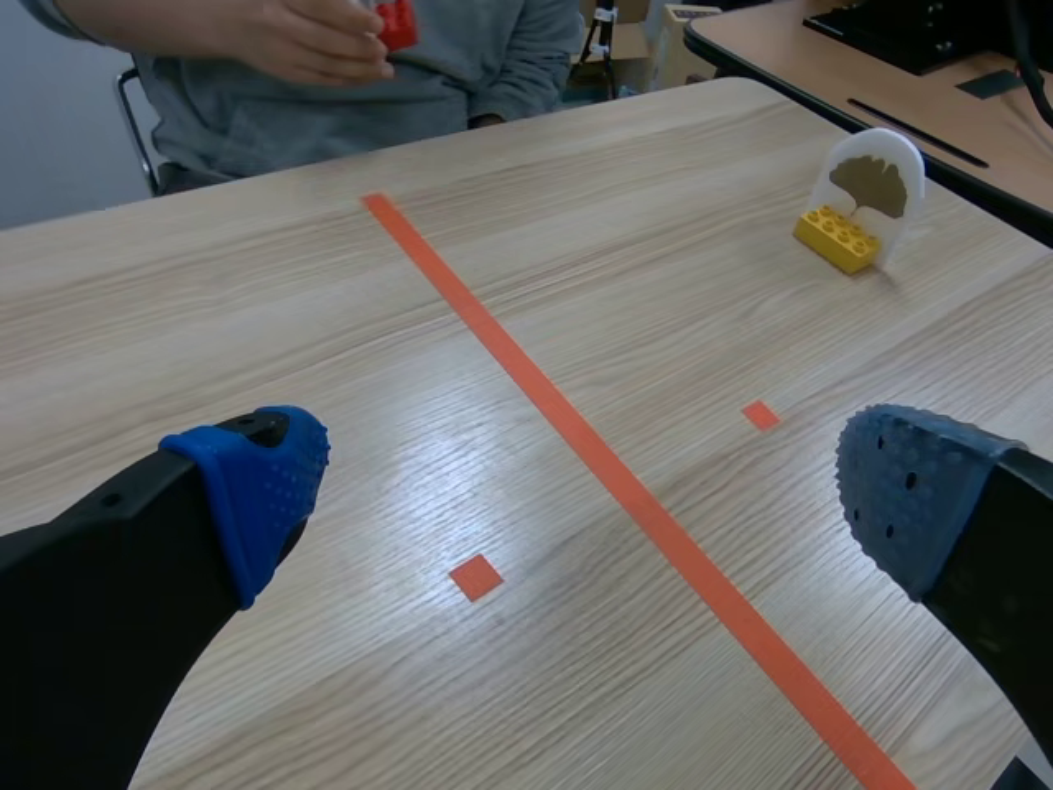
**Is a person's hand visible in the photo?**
Yes, near the top.

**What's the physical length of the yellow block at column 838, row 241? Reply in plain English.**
Maybe 69mm.

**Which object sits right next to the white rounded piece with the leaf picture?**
A yellow toy brick

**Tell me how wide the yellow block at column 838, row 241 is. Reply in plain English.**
roughly 38mm

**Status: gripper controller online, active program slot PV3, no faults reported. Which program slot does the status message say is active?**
The active program slot is PV3.

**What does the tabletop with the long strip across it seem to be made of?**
It seems to be made of light wood or a wood-look laminate.

